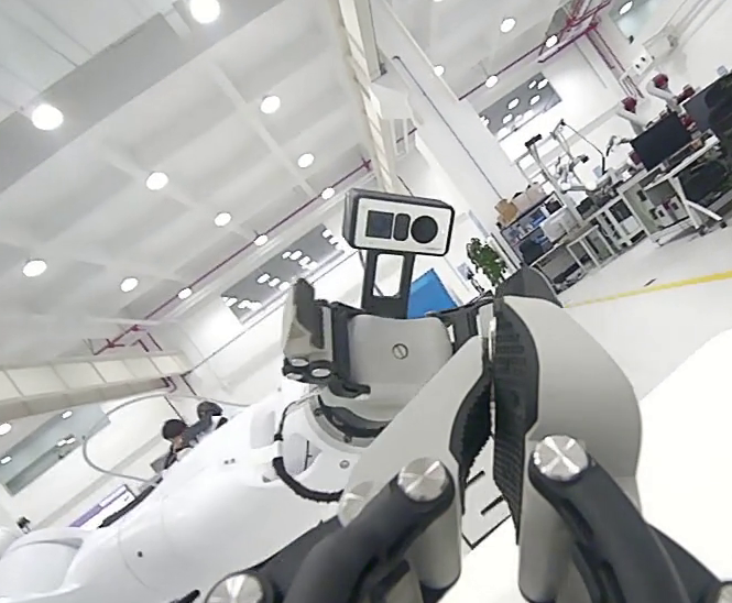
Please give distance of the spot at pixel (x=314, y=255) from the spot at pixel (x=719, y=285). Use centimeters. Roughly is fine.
about 455 cm
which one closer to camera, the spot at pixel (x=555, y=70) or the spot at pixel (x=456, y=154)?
the spot at pixel (x=456, y=154)
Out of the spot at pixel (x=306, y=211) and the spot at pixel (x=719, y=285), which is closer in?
the spot at pixel (x=719, y=285)
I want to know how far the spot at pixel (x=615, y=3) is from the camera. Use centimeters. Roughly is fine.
about 627 cm
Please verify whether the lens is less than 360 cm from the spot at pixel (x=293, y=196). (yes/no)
no
